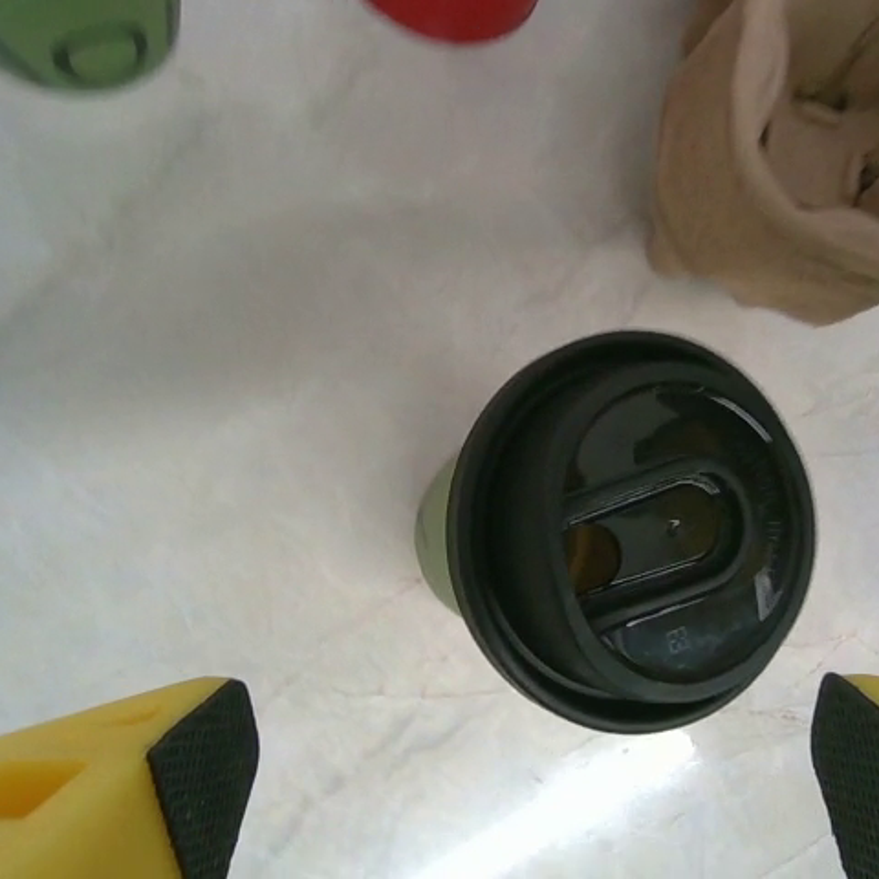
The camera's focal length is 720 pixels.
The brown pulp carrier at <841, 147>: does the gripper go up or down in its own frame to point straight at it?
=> up
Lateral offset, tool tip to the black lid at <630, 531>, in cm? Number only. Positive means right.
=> +2.1
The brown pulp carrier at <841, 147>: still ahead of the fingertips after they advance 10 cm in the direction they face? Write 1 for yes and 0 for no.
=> 1
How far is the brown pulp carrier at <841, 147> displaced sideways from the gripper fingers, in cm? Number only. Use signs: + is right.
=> +11.9
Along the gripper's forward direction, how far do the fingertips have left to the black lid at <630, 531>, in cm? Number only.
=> 5.8
